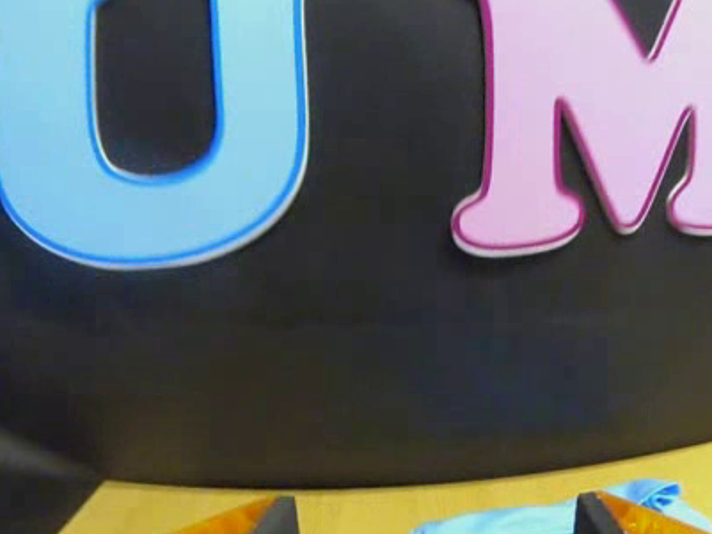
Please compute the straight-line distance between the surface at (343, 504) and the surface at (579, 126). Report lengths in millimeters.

494 mm

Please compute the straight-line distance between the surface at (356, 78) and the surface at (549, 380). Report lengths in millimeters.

362 mm

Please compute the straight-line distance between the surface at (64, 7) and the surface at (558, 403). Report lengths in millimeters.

628 mm

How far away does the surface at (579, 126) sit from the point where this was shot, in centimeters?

43.0 cm

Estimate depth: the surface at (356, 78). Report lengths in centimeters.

42.2 cm

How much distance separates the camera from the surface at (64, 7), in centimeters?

40.0 cm

